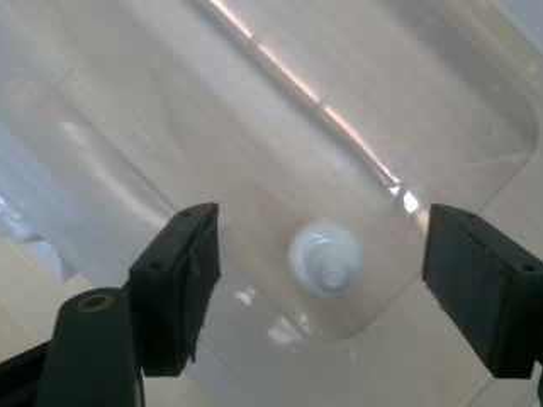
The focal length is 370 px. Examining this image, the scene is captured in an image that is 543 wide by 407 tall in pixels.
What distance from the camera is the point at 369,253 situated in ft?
0.66

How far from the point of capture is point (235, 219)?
205mm

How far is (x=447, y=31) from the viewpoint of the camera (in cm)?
19.8

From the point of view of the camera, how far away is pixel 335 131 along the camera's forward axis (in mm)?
202

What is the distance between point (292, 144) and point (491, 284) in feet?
0.47

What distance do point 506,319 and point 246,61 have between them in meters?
0.18

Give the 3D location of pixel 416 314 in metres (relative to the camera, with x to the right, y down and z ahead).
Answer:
(0.080, 0.062, 0.200)

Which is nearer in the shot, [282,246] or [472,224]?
[472,224]

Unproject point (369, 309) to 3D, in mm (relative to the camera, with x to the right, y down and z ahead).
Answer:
(54, 59, 201)

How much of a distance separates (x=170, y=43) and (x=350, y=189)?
0.419 ft

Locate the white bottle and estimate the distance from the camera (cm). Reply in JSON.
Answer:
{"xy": [324, 258], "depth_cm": 20.2}

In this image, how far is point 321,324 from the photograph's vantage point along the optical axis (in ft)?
0.67

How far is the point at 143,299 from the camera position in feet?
0.23

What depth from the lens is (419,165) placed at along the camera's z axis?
0.655ft

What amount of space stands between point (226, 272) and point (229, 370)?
0.180 ft

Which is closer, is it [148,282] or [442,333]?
[148,282]

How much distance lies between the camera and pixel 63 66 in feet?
0.68
